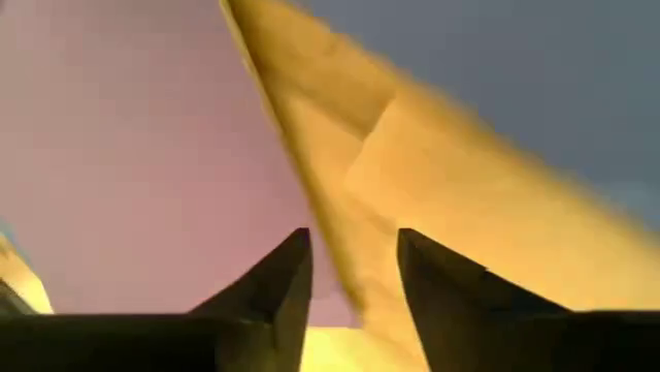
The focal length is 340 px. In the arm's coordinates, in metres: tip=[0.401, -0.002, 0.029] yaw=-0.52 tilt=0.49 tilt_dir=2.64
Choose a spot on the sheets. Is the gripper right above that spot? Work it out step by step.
Sheets: at (354, 243)
Going straight down, the gripper lands at: (392, 208)
Gap right in the picture: about -0.016 m
Gap up in the picture: about -0.021 m
Picture right, in the arm's axes = (cos(yaw), sin(yaw)) = (cos(-0.52), sin(-0.52)) = (0.868, -0.497)
Picture up, in the arm's axes = (-sin(yaw), cos(yaw)) = (0.497, 0.868)
Move = gap right * picture right + gap up * picture up = -0.016 * (0.868, -0.497) + (-0.021) * (0.497, 0.868) = (-0.024, -0.010) m
Goal = tip + move = (0.401, -0.002) + (-0.024, -0.010) = (0.377, -0.012) m
Length of the move = sqrt((-0.024)^2 + (-0.010)^2) = 0.026 m
Lined up (within 0.02 m)? 0.026 >= 0.02, so no
